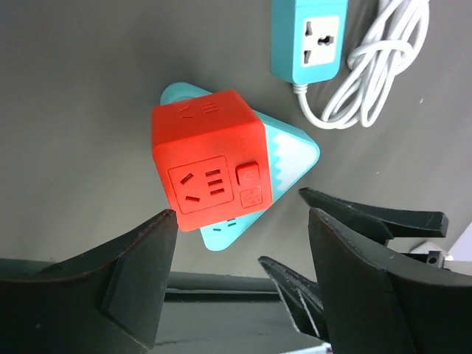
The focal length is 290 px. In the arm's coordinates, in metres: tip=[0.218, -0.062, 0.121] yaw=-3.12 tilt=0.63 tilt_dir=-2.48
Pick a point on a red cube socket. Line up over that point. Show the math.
Red cube socket: pixel (210, 158)
Going straight down, the gripper lands at: (224, 196)
Gap right in the image ≈ -0.006 m
Gap up in the image ≈ 0.025 m
Image right, in the arm's axes = (cos(yaw), sin(yaw)) = (cos(-3.12), sin(-3.12)) = (-1.000, -0.022)
Image up, in the arm's axes = (-sin(yaw), cos(yaw)) = (0.022, -1.000)
Move = gap right × image right + gap up × image up = -0.006 × (-1.000, -0.022) + 0.025 × (0.022, -1.000) = (0.007, -0.025) m
New position = tip + move = (0.218, -0.062) + (0.007, -0.025) = (0.225, -0.087) m
Length of the move = √(0.007² + (-0.025)²) = 0.026 m
Lined up to begin with (within 0.02 m)? 0.026 ≥ 0.02, so no
